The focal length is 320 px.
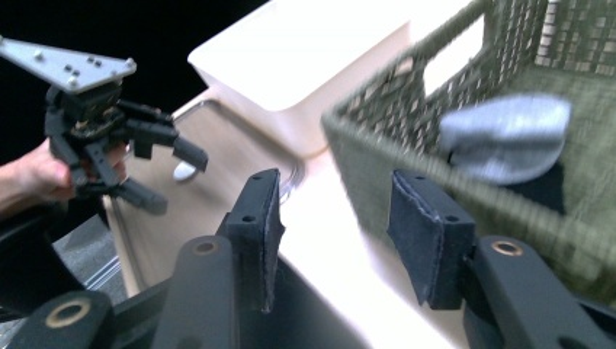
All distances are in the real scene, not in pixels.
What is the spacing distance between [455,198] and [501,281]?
0.08 meters

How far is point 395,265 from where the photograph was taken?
0.772ft

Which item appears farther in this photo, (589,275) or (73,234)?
(73,234)

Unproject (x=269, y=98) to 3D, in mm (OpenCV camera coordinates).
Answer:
(-51, -102, 427)

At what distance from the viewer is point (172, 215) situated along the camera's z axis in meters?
0.36

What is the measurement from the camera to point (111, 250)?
4.376 feet

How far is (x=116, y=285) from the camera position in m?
1.19

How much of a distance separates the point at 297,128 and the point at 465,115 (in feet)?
0.49

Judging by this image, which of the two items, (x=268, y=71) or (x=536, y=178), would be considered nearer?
(x=536, y=178)

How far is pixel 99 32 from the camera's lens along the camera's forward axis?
1.03m

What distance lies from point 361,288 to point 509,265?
184 mm

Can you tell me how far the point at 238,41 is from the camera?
0.52 metres

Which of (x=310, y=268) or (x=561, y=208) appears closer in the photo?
(x=561, y=208)

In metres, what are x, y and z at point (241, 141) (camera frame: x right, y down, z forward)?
(-0.086, -0.041, 0.414)

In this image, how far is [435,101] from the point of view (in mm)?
247

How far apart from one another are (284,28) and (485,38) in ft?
1.21

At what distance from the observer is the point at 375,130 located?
22.0cm
